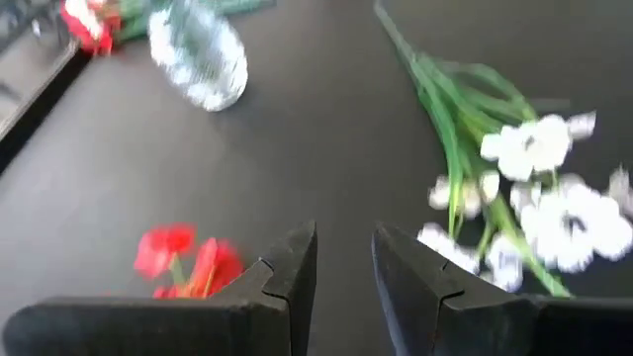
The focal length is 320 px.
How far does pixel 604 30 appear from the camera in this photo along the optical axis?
22.9 centimetres

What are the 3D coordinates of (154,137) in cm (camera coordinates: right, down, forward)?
(-16.6, -4.3, 32.2)

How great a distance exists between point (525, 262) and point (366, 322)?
0.088 meters

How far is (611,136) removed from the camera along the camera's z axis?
0.186m

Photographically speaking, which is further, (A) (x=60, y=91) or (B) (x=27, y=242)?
(A) (x=60, y=91)

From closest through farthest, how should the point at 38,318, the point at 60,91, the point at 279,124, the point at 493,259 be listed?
the point at 38,318 → the point at 493,259 → the point at 279,124 → the point at 60,91

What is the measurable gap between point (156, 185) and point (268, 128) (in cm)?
11.2

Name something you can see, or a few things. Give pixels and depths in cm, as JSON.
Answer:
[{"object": "white sprig", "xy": [535, 198], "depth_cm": 17.4}, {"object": "red sprig", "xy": [208, 269], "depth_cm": 20.0}]

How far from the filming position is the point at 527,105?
0.214m

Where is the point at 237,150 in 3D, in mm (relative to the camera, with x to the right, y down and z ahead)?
(-69, -26, 275)

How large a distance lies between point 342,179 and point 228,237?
9.1cm

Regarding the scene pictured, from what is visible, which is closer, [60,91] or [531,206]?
[531,206]

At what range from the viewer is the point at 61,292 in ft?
0.812

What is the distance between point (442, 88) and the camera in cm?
23.3

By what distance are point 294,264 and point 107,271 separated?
9.48 inches

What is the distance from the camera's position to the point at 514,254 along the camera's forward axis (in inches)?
6.50

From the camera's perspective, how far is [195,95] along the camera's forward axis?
0.994 feet

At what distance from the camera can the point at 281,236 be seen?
0.216m
